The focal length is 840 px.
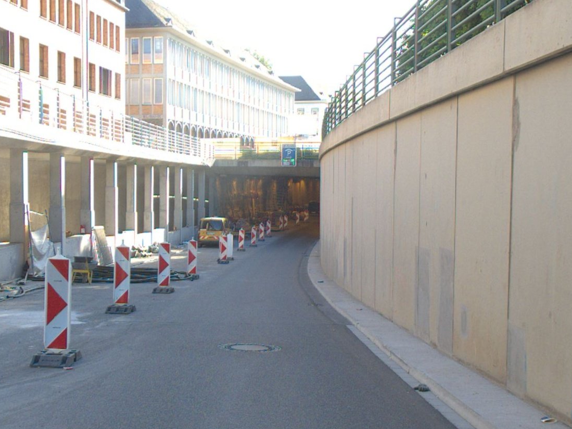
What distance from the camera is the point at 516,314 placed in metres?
7.89

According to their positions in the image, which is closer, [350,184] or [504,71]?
[504,71]

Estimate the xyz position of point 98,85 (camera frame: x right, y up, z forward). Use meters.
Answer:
(-14.83, 9.67, 65.82)

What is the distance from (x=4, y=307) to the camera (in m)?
15.5

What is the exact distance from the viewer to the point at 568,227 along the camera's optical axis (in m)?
6.75

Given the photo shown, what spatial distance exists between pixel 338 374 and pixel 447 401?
5.36 feet

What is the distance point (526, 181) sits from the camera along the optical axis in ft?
25.3

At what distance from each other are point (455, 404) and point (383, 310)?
7.37m

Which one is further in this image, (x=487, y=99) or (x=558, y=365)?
(x=487, y=99)

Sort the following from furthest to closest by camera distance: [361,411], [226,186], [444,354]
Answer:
[226,186] → [444,354] → [361,411]

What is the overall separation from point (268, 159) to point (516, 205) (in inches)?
2146

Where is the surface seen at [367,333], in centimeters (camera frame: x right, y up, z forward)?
(125, -175, 1303)

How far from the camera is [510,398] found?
7561mm

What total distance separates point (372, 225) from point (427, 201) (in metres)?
5.06

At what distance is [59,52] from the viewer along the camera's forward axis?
58622mm

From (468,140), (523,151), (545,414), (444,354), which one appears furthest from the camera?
(444,354)

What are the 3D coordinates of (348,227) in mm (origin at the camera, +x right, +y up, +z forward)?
(1570, -312, 21065)

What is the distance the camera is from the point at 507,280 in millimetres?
8218

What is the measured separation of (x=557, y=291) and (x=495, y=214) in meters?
1.70

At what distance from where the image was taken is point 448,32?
1076 cm

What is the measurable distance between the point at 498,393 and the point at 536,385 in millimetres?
474

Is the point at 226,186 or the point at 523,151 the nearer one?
the point at 523,151

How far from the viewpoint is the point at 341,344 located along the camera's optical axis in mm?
11720
